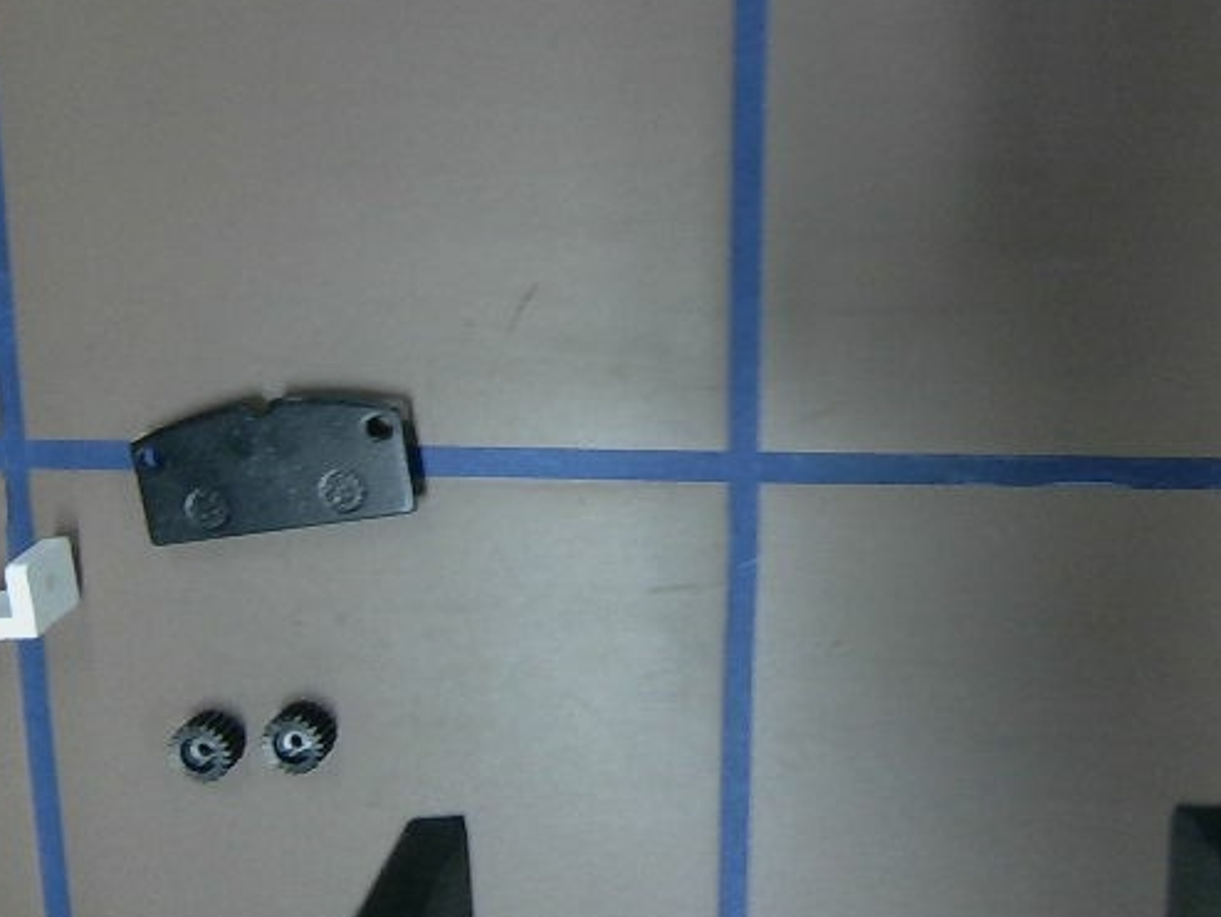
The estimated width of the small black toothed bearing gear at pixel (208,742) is 2cm.
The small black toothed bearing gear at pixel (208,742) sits 38cm from the camera.
